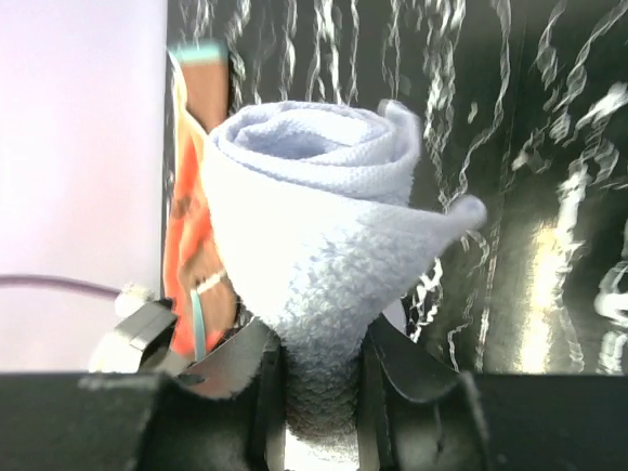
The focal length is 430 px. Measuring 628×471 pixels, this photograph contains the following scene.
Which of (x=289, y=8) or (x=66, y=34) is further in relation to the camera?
(x=66, y=34)

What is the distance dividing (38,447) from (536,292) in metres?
0.28

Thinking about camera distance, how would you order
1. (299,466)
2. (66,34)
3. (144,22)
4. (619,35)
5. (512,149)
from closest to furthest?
(299,466) < (619,35) < (512,149) < (66,34) < (144,22)

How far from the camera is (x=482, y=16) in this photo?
28.7cm

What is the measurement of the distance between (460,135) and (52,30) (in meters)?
0.63

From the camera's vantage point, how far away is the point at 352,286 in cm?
9.3

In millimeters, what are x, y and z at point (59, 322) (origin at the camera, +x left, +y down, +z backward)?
(415, 141, -693)

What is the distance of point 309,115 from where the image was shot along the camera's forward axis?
0.11 m

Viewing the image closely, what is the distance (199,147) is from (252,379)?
0.54 m

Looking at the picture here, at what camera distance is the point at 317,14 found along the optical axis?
0.41 m

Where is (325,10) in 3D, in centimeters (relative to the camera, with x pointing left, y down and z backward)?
(-1.1, -21.5, -40.7)

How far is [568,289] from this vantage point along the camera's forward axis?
9.72 inches

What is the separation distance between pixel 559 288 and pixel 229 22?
0.49 meters

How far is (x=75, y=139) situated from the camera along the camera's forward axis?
0.67 metres

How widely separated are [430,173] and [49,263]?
0.62 meters

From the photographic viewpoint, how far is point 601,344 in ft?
0.77

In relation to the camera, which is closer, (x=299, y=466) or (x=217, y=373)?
(x=217, y=373)

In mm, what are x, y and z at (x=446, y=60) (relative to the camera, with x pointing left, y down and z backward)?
(-97, -128, -308)

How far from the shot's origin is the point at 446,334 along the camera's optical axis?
0.31 meters

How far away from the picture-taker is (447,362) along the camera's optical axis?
1.020 feet

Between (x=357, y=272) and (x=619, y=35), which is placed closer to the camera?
(x=357, y=272)

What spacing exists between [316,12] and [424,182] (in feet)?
0.71

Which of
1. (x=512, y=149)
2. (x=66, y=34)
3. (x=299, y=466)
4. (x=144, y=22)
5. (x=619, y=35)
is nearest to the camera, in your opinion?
(x=299, y=466)
